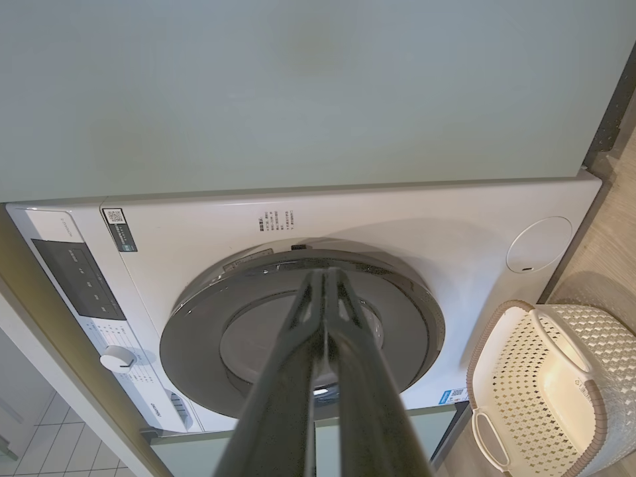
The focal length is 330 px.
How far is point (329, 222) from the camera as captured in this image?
1.404 ft

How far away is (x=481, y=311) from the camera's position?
57.2 cm

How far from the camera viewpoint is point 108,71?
0.299 metres

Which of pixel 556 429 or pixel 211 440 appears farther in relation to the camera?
pixel 211 440

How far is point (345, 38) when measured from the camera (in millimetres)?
311

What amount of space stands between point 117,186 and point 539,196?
54.2cm

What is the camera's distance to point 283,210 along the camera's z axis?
409 mm

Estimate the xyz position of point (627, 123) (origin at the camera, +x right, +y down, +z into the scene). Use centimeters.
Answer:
(43.6, -16.3, 42.3)

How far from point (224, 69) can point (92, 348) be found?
1.752ft

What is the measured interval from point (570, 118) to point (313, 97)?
0.321 m

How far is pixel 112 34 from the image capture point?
28.2cm

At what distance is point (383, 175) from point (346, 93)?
0.357 ft

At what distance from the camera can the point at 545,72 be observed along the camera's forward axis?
34.7cm

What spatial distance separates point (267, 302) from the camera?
473 mm

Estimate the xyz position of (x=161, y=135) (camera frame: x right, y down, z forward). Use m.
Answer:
(-0.164, -0.108, 0.340)

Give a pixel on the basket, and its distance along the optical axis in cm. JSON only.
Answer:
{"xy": [635, 371], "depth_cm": 36.7}

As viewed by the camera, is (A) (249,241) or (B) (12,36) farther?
(A) (249,241)
